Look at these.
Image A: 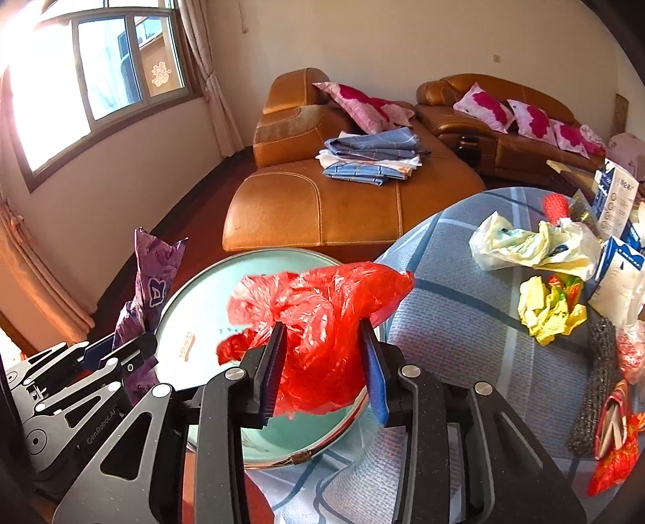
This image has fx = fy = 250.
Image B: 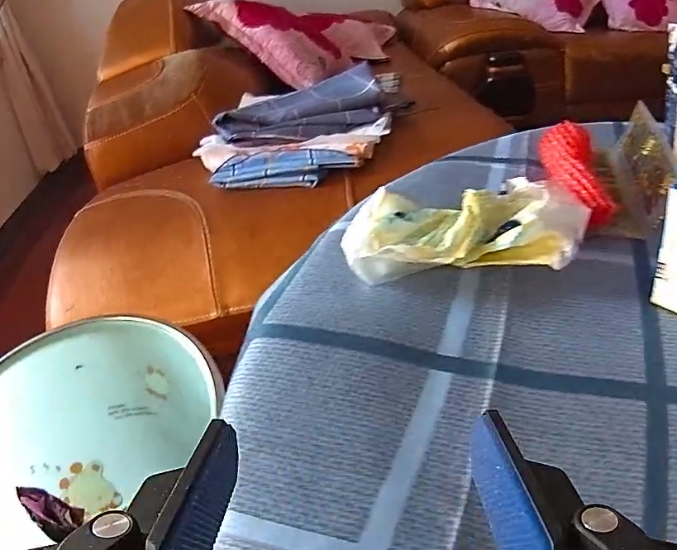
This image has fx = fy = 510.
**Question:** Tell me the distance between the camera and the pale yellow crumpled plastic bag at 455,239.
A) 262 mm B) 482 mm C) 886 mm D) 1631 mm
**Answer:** A)

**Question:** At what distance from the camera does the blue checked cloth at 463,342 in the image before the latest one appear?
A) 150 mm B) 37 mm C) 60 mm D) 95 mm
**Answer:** A)

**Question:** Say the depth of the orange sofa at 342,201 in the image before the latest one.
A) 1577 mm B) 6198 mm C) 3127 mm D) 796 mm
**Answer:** D)

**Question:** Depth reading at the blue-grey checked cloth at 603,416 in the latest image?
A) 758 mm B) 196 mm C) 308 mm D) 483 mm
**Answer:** B)

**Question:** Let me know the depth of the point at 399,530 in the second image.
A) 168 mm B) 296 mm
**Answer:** A)

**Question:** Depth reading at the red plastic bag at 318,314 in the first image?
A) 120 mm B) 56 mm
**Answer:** A)

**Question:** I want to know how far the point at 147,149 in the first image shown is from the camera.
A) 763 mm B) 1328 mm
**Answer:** B)

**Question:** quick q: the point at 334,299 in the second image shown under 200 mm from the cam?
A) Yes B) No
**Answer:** B)

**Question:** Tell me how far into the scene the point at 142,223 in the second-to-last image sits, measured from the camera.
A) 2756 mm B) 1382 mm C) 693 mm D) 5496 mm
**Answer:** B)

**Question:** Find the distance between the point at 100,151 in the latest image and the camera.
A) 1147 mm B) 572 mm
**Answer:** A)

